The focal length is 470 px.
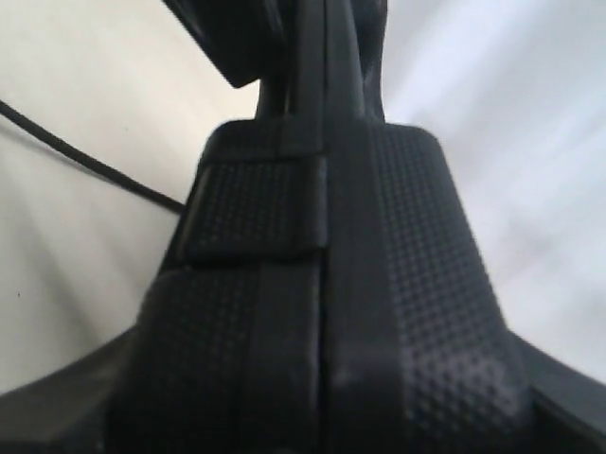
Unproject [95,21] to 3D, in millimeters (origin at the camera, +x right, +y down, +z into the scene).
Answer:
(-195, -176, 444)

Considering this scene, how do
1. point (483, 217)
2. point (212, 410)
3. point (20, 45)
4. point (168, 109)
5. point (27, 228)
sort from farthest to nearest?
point (483, 217) → point (168, 109) → point (20, 45) → point (27, 228) → point (212, 410)

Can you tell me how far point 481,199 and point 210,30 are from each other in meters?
0.408

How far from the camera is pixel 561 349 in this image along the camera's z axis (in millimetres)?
482

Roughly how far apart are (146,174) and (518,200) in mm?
363

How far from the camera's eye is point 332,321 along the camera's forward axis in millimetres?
70

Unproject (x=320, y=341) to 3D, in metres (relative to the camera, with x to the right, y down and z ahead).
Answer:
(0.003, 0.019, 0.068)

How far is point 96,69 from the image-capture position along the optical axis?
397 millimetres

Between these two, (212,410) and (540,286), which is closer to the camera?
(212,410)

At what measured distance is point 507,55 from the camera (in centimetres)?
46.7

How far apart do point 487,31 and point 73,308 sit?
44.4cm

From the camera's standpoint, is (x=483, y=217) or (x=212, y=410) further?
(x=483, y=217)

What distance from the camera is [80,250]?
0.274 m

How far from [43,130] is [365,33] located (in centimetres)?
22.3

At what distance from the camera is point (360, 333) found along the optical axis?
0.068 meters

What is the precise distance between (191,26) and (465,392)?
146 mm

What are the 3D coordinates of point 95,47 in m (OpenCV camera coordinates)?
(-0.183, -0.142, 0.416)

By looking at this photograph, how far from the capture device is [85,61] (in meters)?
0.395

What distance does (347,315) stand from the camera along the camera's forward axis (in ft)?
0.231

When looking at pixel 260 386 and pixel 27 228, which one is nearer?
pixel 260 386

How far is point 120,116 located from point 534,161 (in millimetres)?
388

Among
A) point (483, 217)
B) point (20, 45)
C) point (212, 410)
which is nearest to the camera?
point (212, 410)

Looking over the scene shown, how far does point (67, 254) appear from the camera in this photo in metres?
0.267
